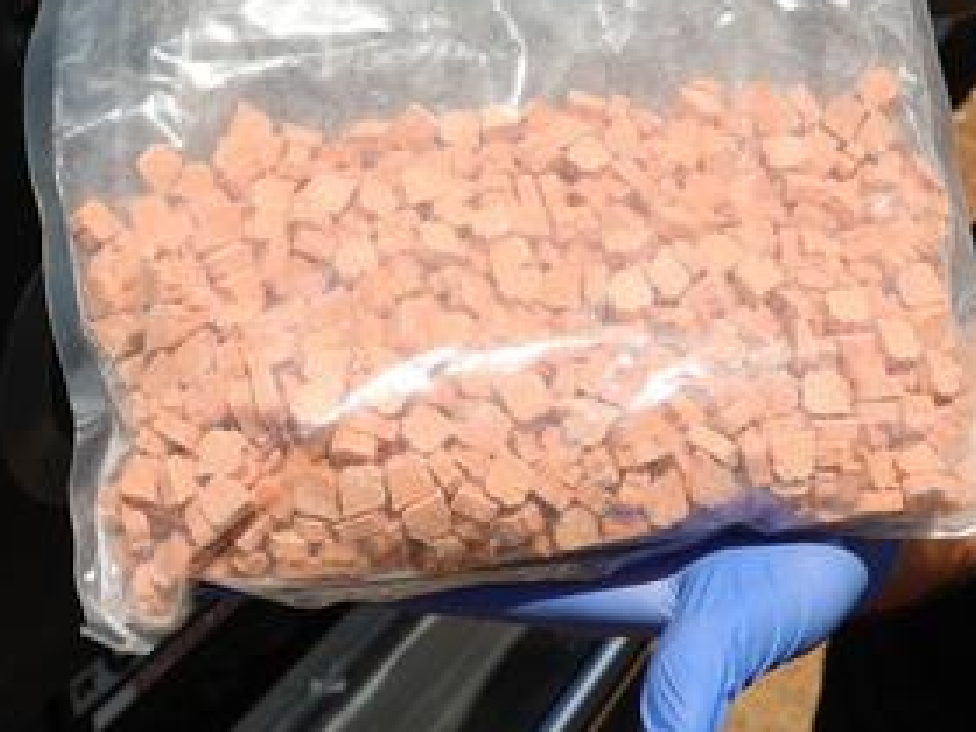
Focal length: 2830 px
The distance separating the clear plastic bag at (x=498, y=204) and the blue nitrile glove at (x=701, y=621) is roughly 13.9 cm.
